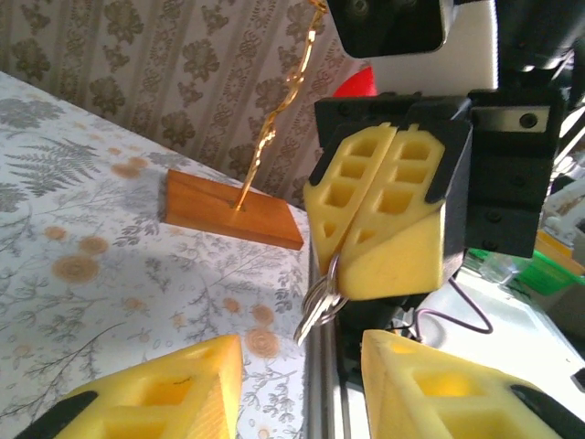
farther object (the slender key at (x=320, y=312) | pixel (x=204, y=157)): pixel (x=204, y=157)
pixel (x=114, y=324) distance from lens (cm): 32.1
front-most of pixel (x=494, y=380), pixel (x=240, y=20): pixel (x=494, y=380)
